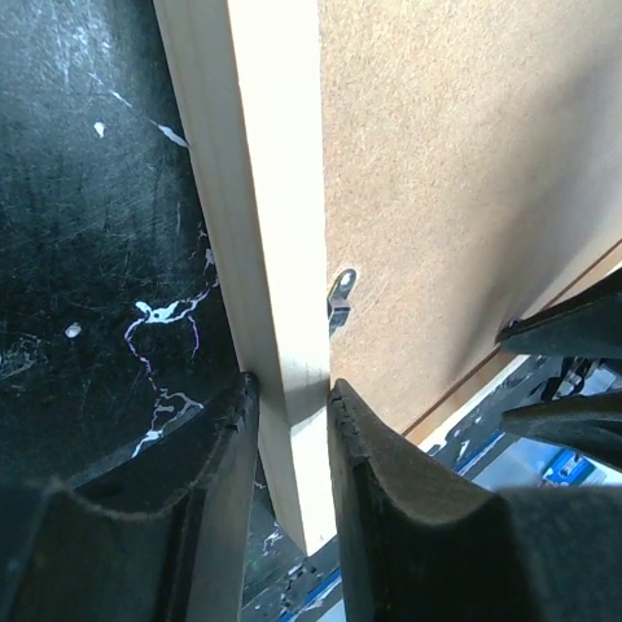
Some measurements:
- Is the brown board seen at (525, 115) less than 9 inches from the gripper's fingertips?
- yes
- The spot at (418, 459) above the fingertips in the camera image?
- no
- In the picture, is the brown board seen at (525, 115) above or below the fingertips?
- above
